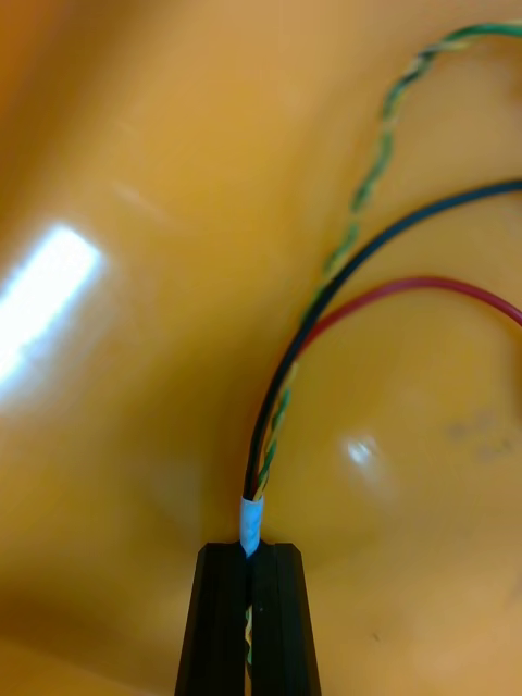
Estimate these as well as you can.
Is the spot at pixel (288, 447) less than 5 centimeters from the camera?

no

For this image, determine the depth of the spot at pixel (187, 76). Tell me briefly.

Looks like 6.0 centimeters.

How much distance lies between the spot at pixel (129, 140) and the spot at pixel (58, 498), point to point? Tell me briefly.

Close to 7.5 centimeters.

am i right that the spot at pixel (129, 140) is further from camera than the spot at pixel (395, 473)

no

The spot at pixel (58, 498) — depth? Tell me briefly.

Estimated at 9.4 centimeters.

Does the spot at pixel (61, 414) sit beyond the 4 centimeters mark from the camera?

yes

